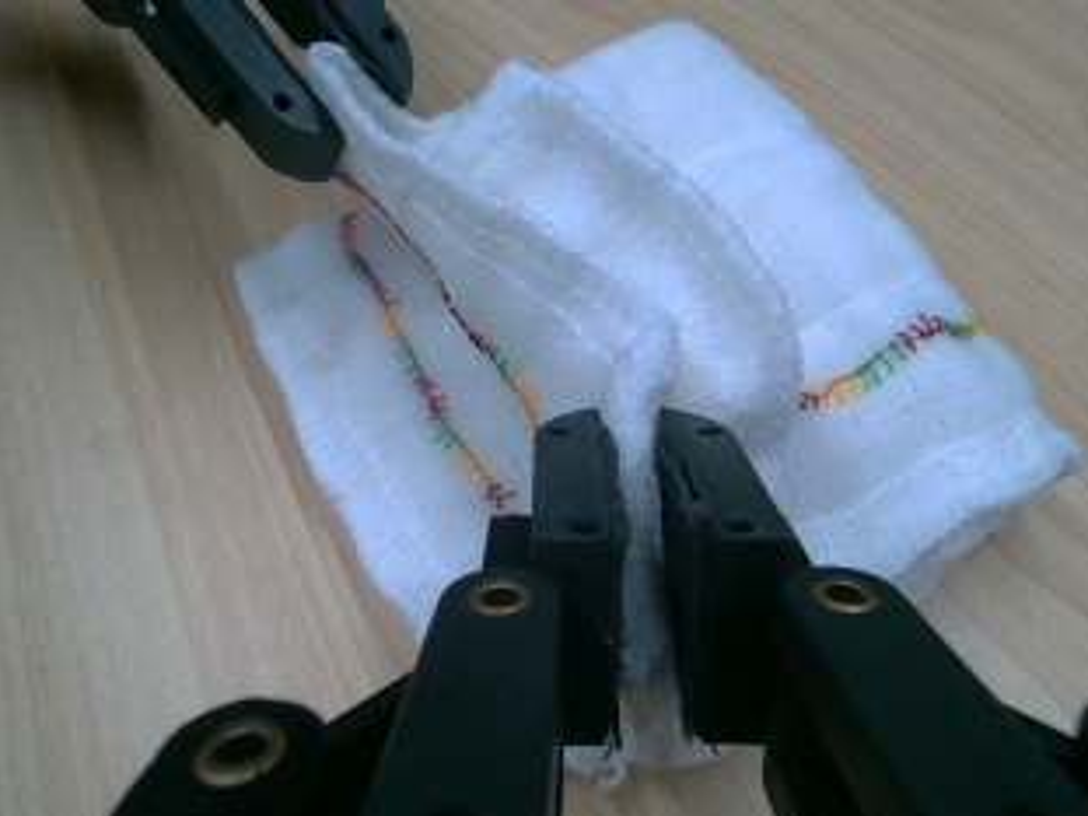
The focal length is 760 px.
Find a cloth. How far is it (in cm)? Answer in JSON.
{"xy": [613, 250], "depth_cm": 11.4}
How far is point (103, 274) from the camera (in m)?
0.188
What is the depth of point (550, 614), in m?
0.065
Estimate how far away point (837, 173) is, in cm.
15.2
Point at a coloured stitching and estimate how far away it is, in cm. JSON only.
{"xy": [841, 390], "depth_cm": 12.0}
